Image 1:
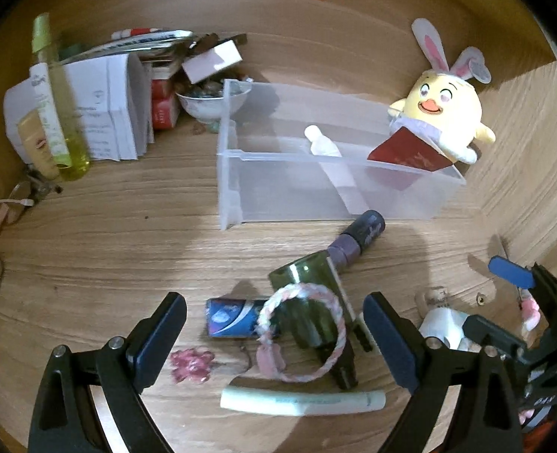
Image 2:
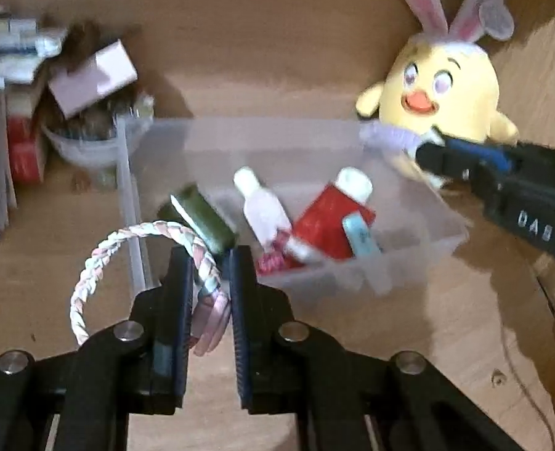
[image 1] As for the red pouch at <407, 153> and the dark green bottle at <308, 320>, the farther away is the red pouch.
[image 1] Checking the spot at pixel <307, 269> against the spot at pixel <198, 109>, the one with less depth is the spot at pixel <307, 269>.
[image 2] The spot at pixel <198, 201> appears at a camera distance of 26.1 cm.
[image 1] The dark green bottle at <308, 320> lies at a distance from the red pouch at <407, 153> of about 16.8 cm.
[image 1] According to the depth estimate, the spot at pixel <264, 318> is 12.3 cm from the camera.
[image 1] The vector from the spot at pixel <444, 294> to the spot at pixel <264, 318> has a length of 17.5 cm.
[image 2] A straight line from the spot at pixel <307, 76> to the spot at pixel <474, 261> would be 29.4 cm long.
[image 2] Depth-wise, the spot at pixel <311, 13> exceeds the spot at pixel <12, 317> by 16.0 cm.
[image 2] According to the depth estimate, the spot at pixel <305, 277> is 21.9 cm from the camera.
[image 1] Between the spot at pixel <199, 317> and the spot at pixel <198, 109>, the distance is 24.5 cm.
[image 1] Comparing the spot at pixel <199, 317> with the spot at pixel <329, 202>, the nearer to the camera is the spot at pixel <199, 317>.
